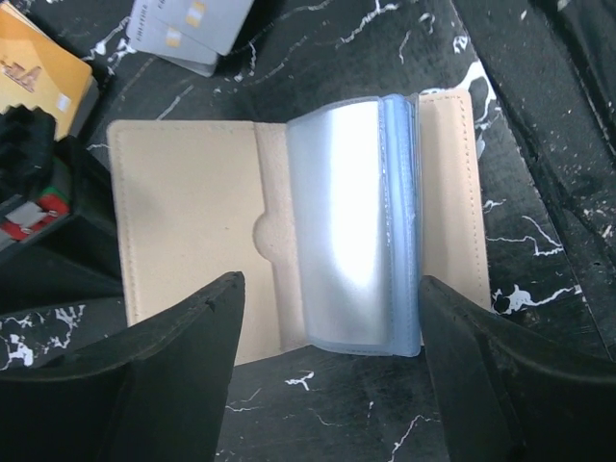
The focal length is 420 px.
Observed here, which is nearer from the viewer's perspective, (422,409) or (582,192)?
(582,192)

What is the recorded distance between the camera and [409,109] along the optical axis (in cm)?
16.3

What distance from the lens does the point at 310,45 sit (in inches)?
7.72

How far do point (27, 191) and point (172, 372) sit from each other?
90mm

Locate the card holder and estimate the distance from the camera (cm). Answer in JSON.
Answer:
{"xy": [190, 217], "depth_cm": 17.3}

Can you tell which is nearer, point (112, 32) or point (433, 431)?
point (433, 431)

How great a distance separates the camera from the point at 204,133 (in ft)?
0.587

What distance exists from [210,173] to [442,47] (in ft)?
0.368

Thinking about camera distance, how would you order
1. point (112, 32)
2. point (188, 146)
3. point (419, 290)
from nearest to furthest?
point (419, 290) < point (188, 146) < point (112, 32)

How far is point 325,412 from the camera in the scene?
0.660ft

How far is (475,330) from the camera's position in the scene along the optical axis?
90mm

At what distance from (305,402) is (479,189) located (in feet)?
0.428

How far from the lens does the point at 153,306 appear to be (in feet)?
0.540

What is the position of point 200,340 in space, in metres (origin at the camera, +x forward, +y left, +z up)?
(0.105, 0.026, -0.027)

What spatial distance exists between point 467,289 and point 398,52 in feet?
0.351

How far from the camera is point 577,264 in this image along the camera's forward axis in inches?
6.27

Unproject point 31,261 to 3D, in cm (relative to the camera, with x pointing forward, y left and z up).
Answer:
(16.6, 10.6, -1.2)

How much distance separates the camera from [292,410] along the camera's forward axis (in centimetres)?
20.8
